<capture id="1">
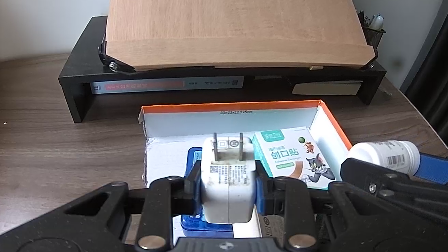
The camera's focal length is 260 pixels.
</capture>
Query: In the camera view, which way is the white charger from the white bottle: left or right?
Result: Left.
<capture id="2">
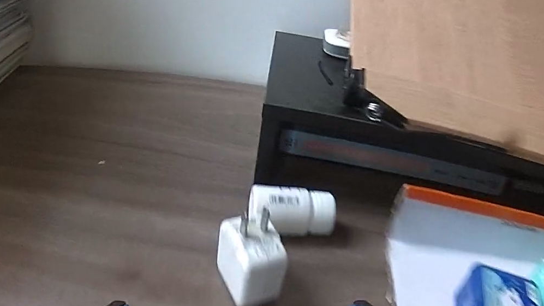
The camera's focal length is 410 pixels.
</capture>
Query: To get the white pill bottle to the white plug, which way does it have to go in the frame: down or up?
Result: Down.
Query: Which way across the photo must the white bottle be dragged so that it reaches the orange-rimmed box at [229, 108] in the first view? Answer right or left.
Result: Left.
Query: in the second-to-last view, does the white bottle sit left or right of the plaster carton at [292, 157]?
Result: Right.
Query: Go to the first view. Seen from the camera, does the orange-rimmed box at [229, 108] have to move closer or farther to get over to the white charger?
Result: Closer.
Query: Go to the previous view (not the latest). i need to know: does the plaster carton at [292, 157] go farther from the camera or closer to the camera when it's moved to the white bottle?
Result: Closer.
